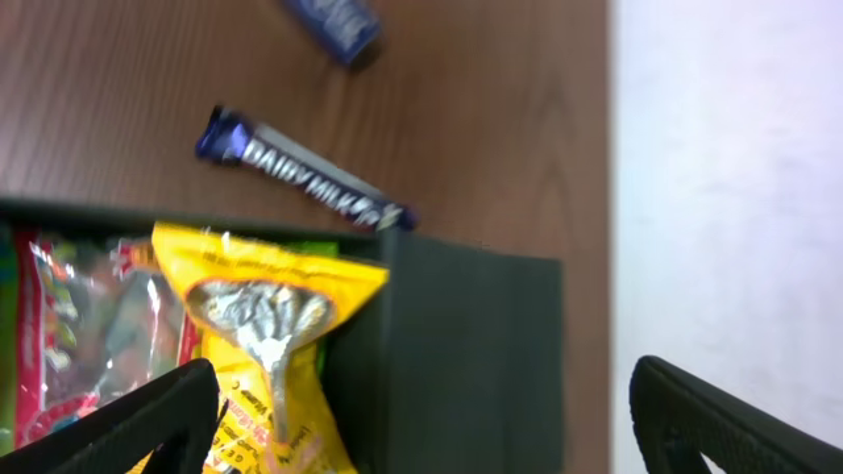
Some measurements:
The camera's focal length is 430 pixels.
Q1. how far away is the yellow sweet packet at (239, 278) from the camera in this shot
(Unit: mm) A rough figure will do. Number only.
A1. 209

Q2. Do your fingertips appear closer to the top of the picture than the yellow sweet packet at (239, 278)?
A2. no

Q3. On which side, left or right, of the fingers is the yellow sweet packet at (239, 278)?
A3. left

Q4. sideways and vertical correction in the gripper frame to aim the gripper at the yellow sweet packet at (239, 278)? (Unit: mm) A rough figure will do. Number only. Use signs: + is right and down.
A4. [-88, 35]

